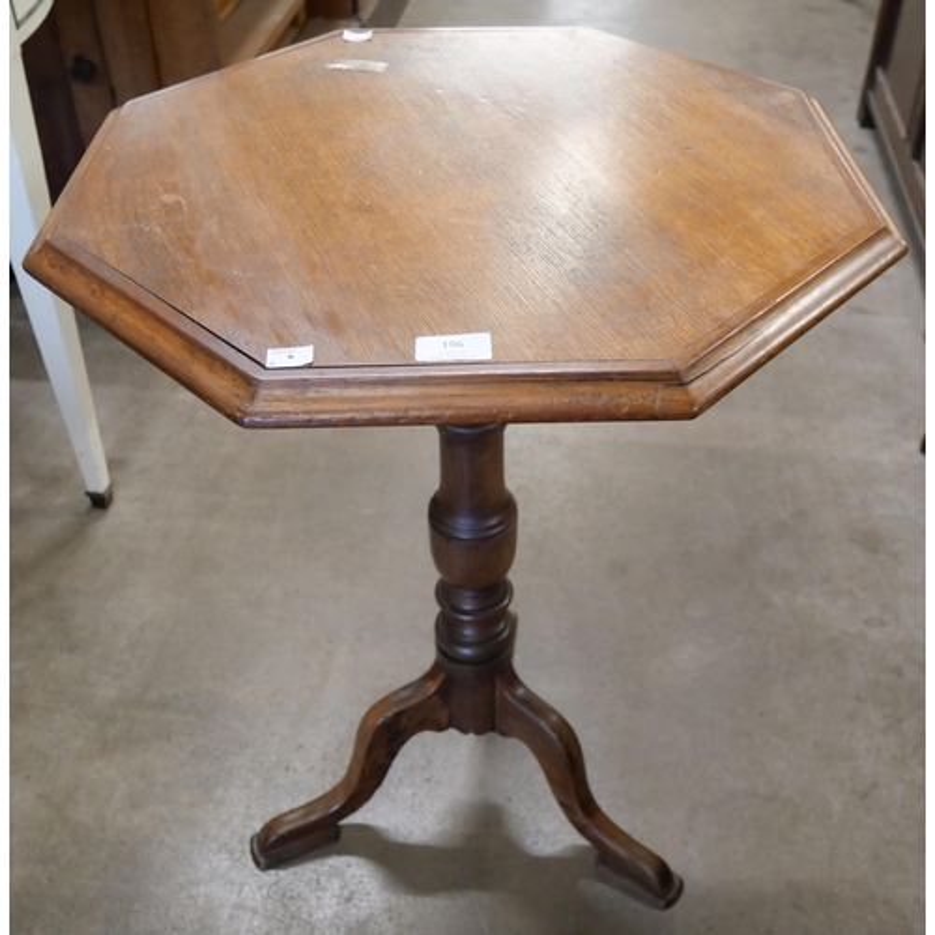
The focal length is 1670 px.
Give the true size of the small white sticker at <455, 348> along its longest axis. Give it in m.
0.052m
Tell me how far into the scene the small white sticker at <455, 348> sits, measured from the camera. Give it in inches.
44.5in
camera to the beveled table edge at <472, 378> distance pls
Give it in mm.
1108mm
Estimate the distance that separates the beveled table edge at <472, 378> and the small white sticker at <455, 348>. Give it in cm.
3.3cm
